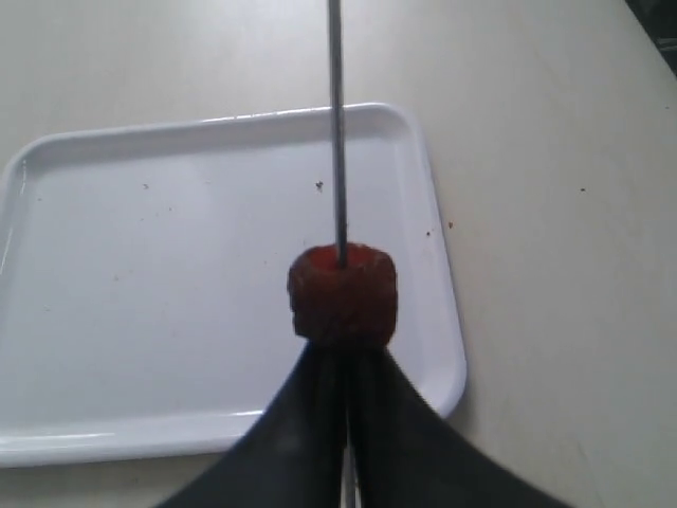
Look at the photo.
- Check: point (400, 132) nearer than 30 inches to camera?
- Yes.
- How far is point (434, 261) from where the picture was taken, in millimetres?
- Point (434, 261) lies at roughly 275 millimetres from the camera.
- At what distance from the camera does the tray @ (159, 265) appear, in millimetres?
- The z-distance from the camera to the tray @ (159, 265) is 292 millimetres.
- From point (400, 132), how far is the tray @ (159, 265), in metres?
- The direct distance between point (400, 132) and the tray @ (159, 265) works out to 0.161 metres.
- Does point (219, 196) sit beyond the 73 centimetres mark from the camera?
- No.
